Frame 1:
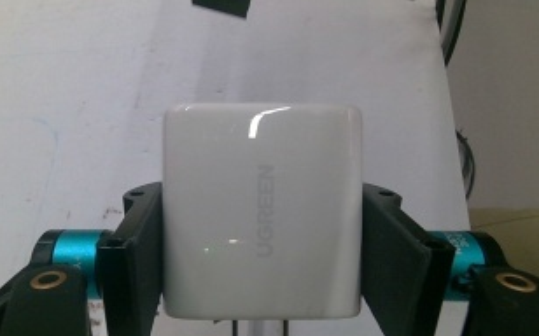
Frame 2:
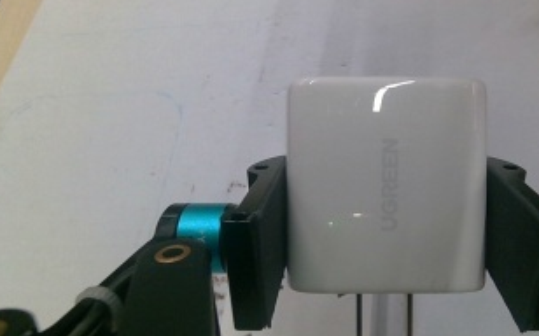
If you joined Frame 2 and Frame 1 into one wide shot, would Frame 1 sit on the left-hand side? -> no
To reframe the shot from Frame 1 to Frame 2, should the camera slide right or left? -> left
